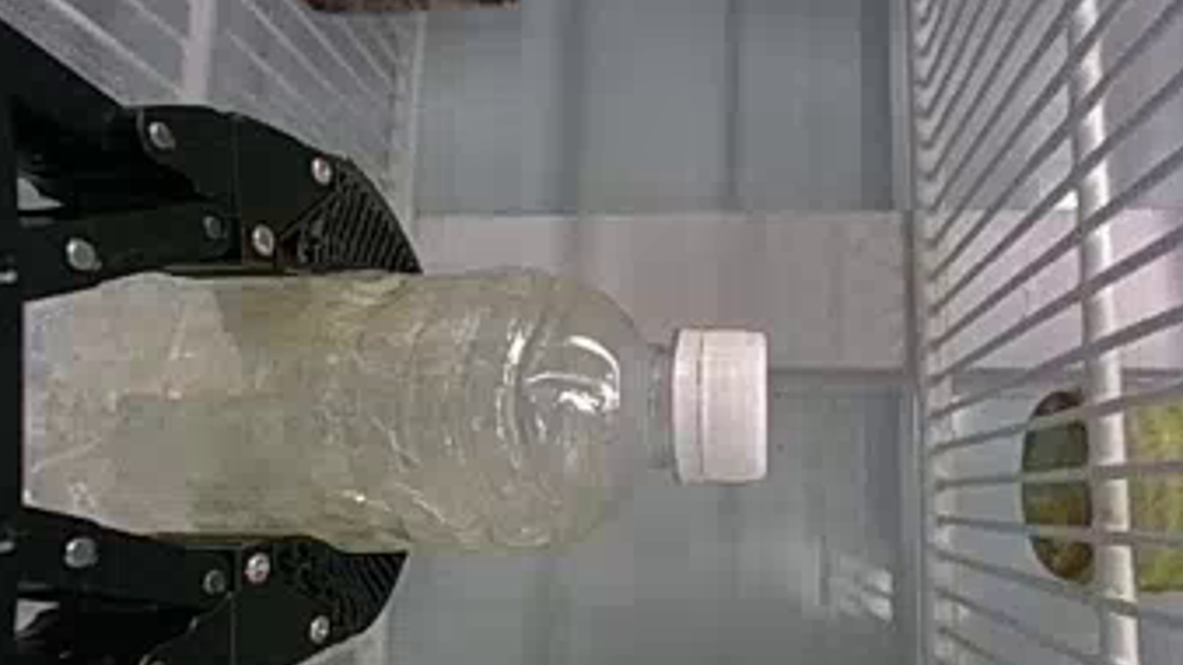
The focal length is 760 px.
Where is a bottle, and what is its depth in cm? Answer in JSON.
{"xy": [498, 414], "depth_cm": 13.9}
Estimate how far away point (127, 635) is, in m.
0.11
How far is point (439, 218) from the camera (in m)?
0.42
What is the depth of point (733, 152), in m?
0.43
